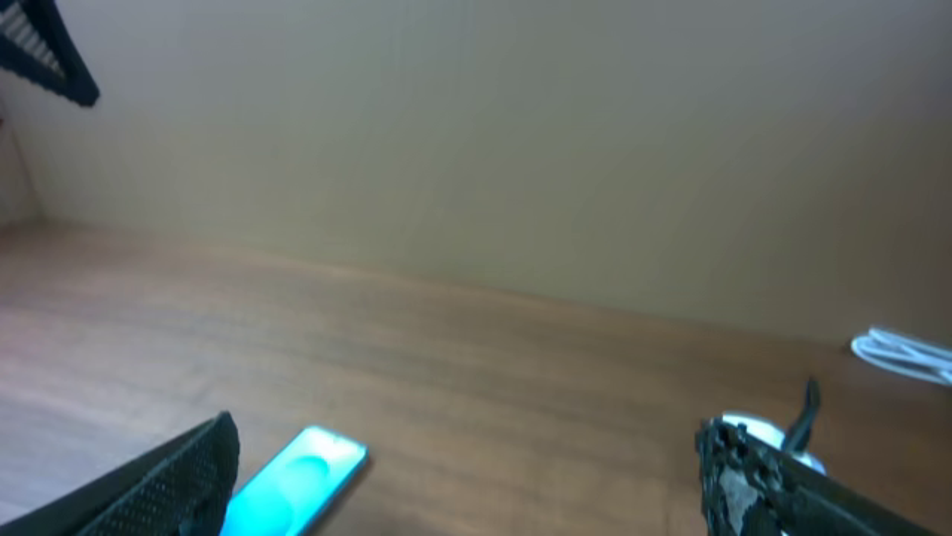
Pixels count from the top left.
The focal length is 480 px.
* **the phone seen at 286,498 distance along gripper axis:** 18.9cm.
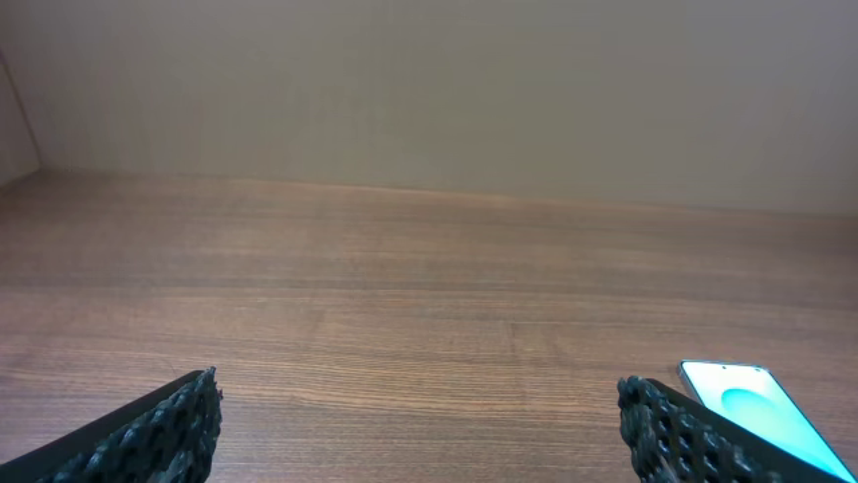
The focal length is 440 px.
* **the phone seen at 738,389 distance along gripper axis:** 17.2cm.
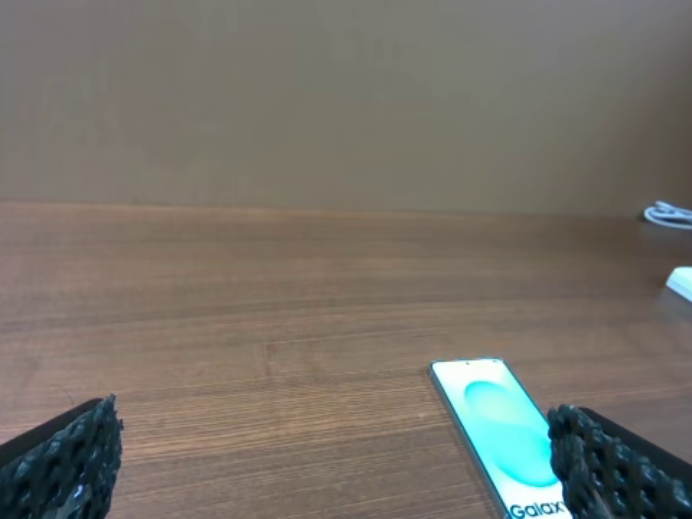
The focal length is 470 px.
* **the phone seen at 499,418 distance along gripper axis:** 19.1cm.
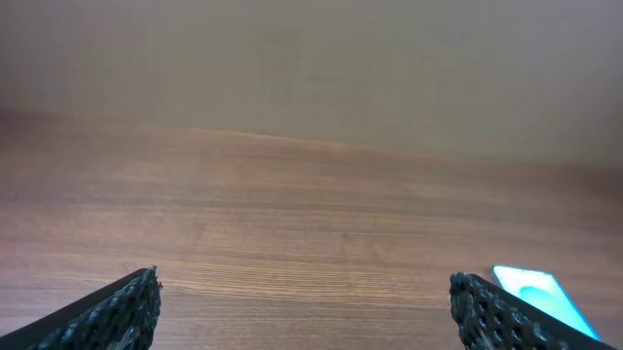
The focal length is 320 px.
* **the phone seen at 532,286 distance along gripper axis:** 18.2cm.
